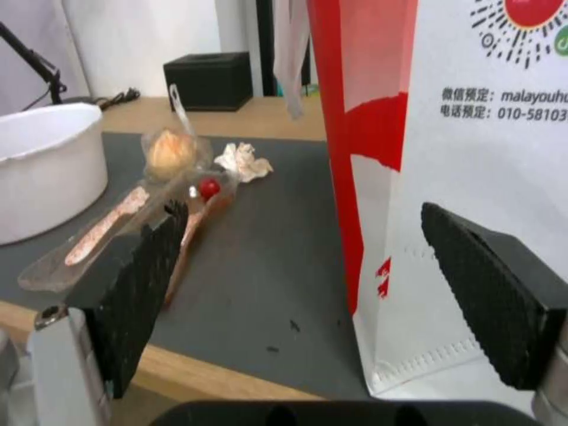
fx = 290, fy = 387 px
Is pixel (300, 270) nearer the camera than pixel (355, 29) is? Yes or no? no
Depth reading at pixel (532, 179)? 0.137 m
Does pixel (214, 281) appear closer to the camera than pixel (267, 147) in this picture? Yes or no? yes
What is the true 3D distance from pixel (355, 29) to pixel (160, 168)? 0.394 m
Is pixel (248, 388) more than 0.1 m from where the picture was taken? Yes or no? yes
Pixel (160, 168) — depth? 0.473 m
